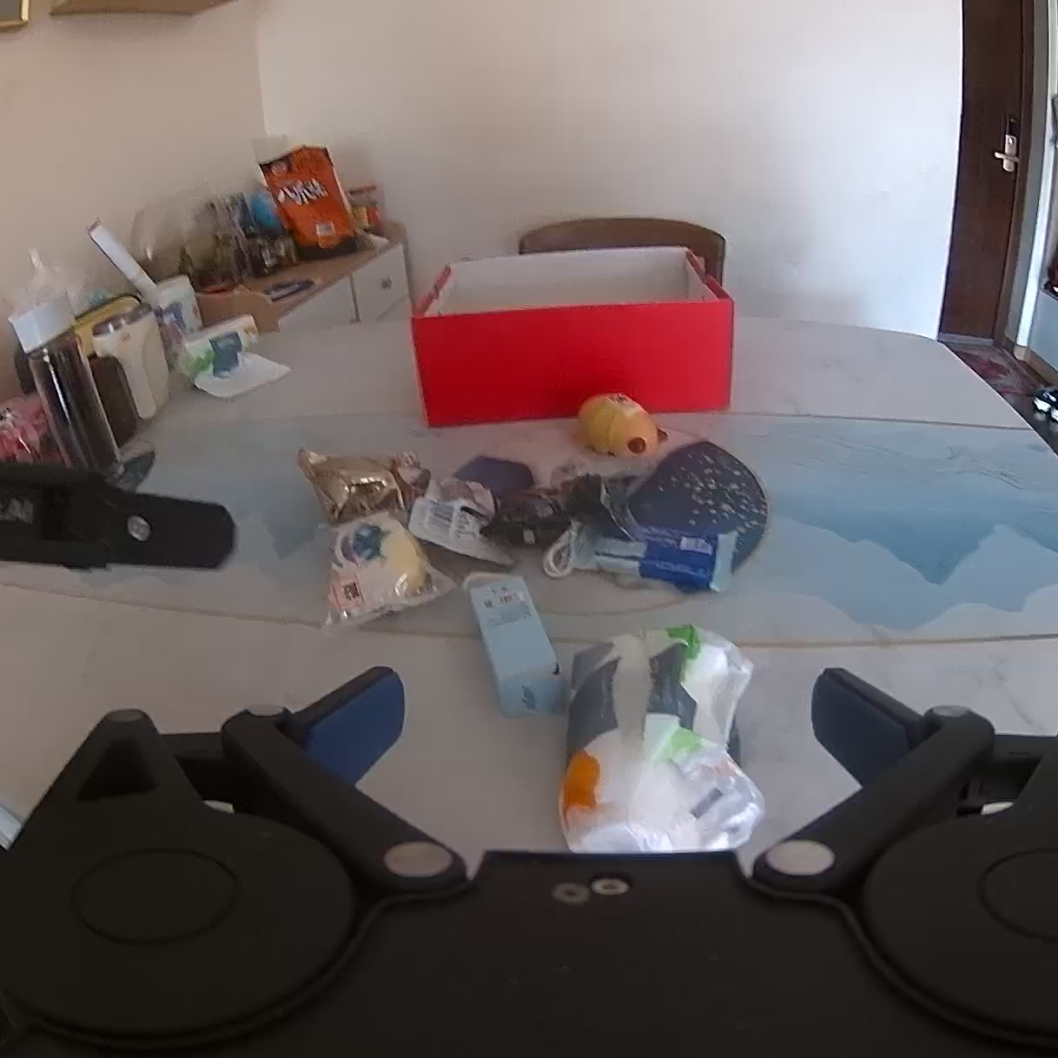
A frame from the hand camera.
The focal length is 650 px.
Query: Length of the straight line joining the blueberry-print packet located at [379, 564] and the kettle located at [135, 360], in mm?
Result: 535 mm
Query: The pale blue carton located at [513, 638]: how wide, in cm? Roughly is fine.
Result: 3 cm
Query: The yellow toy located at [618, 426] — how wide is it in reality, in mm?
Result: 48 mm
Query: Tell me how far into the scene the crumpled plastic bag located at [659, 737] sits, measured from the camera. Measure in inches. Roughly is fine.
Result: 10 in
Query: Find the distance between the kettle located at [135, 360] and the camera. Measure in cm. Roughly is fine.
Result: 60 cm
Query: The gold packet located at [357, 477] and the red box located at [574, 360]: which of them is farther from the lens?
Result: the red box
